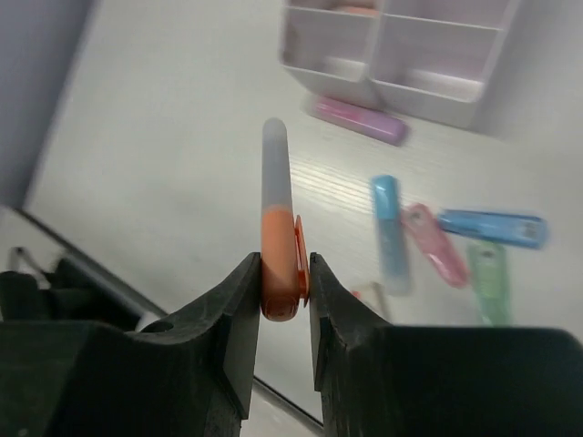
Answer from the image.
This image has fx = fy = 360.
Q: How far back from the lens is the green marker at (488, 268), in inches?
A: ~12.1 in
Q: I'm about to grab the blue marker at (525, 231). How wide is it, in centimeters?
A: ~2.4 cm
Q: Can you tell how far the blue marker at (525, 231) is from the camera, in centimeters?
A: ~29.8 cm
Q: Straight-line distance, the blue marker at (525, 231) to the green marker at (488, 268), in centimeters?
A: ~4.2 cm
